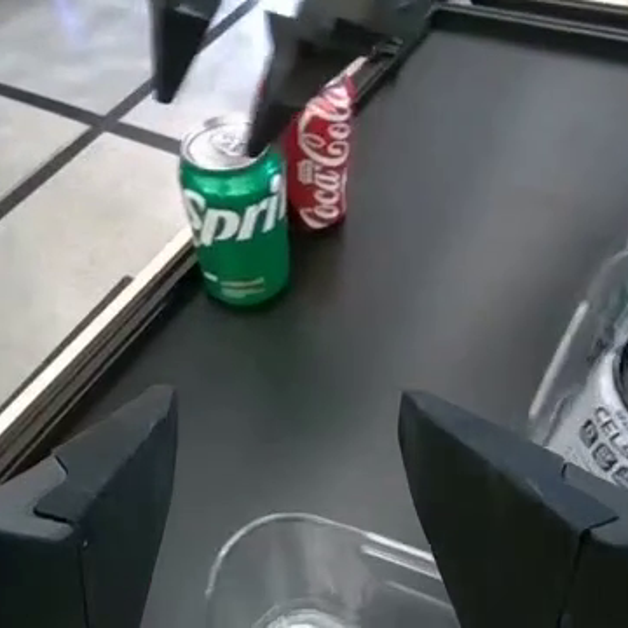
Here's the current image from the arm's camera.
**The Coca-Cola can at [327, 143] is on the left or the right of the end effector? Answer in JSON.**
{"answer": "right"}

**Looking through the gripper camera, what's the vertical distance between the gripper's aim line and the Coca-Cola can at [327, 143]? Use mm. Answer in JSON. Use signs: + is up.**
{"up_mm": 36}

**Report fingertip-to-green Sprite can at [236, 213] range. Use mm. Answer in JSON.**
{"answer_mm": 261}

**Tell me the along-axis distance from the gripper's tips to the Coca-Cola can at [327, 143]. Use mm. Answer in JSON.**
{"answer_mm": 328}

